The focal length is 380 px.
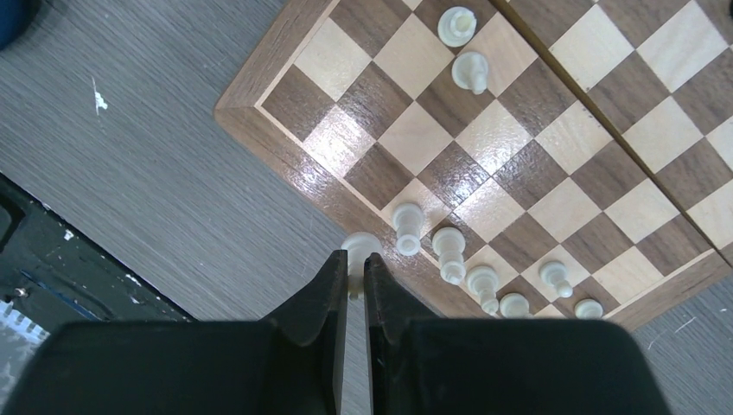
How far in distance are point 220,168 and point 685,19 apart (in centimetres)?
26.8

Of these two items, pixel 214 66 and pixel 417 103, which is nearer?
pixel 417 103

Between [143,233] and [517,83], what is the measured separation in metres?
0.271

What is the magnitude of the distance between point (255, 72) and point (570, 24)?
0.162 metres

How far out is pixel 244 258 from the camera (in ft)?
0.915

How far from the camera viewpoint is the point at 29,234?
0.944 feet

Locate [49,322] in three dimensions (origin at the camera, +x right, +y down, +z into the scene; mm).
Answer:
(-266, 94, 315)

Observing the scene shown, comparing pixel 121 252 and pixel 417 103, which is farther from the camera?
pixel 121 252

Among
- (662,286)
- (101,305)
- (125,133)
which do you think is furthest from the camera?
(101,305)

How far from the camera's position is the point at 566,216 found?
0.710ft

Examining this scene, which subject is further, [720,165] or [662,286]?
[662,286]

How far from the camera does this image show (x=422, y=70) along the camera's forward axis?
7.64 inches

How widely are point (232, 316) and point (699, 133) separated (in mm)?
324

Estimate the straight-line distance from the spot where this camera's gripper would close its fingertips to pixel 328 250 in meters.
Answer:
0.122

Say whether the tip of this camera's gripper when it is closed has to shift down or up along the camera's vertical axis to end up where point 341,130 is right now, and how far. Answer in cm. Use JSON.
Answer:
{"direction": "up", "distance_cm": 6.4}

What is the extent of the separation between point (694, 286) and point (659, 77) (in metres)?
0.130

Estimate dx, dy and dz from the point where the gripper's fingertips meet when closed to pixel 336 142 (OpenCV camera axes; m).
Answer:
(-0.011, -0.058, 0.064)

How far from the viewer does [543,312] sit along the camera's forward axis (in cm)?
24.2

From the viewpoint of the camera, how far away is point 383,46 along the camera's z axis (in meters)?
0.191

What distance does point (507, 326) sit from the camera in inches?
1.32

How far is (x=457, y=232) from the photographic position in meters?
0.223

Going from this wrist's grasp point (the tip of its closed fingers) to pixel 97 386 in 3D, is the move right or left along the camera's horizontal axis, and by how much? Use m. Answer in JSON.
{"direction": "left", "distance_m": 0.019}

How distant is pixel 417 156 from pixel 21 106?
268mm

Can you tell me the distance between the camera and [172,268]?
0.945 ft

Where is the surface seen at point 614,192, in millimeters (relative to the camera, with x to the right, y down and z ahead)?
(142, -11, 208)

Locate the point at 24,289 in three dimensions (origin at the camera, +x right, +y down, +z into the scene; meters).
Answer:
(-0.275, 0.063, 0.302)

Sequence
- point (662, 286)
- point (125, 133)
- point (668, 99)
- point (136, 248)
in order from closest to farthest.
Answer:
point (668, 99) → point (662, 286) → point (125, 133) → point (136, 248)
